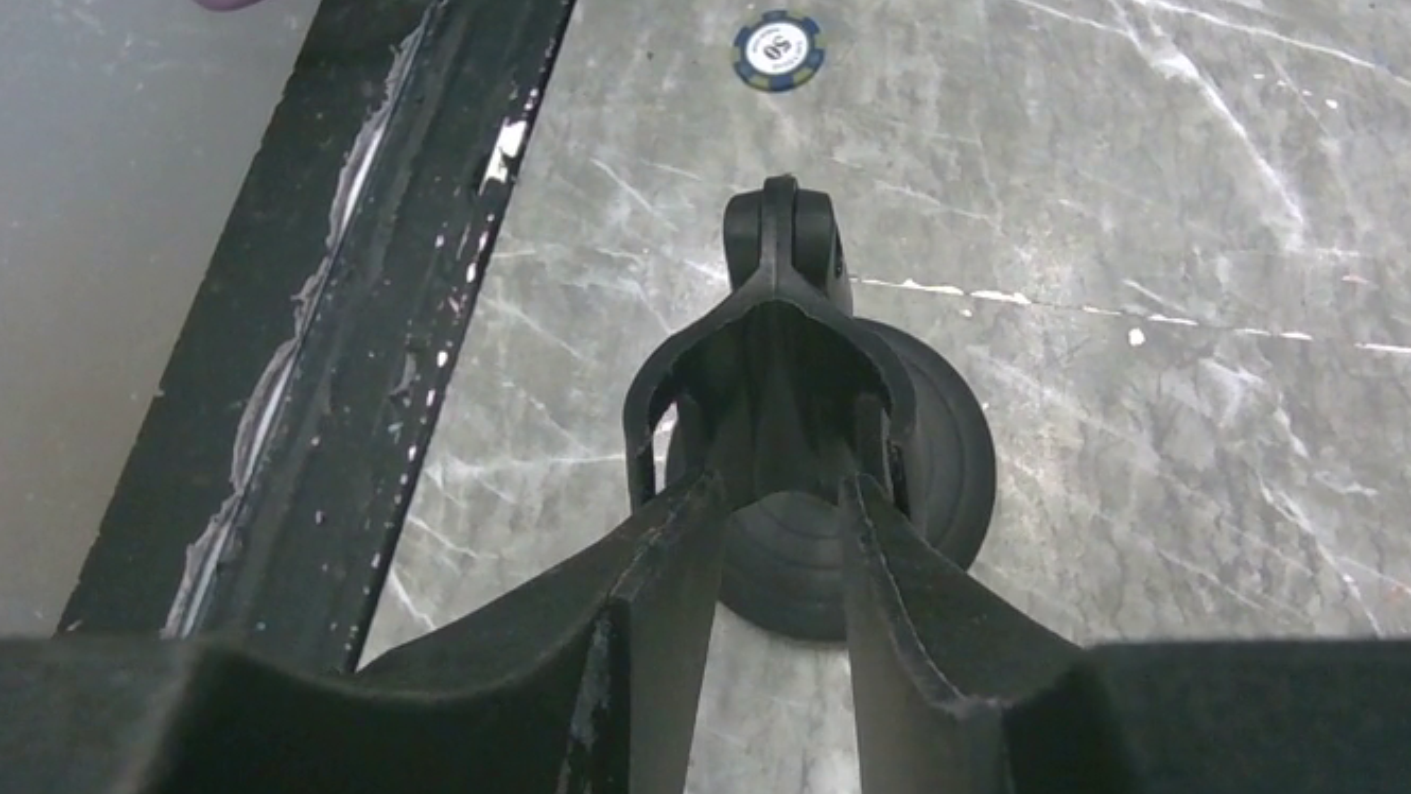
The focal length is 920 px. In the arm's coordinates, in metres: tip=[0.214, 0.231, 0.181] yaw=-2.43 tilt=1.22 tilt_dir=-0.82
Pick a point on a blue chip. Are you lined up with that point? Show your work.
Blue chip: pixel (779, 47)
Where the gripper would land if it went straight down: (844, 614)
Gap right in the image ≈ -0.025 m
Gap up in the image ≈ 0.236 m
Image right, in the arm's axes = (cos(yaw), sin(yaw)) = (cos(-2.43), sin(-2.43)) = (-0.757, -0.653)
Image up, in the arm's axes = (-sin(yaw), cos(yaw)) = (0.653, -0.757)
Move = gap right × image right + gap up × image up = -0.025 × (-0.757, -0.653) + 0.236 × (0.653, -0.757) = (0.173, -0.162) m
Target = tip + move = (0.214, 0.231) + (0.173, -0.162) = (0.387, 0.069) m
Length of the move = √(0.173² + (-0.162)²) = 0.237 m
Lined up (within 0.02 m)? 0.237 ≥ 0.02, so no
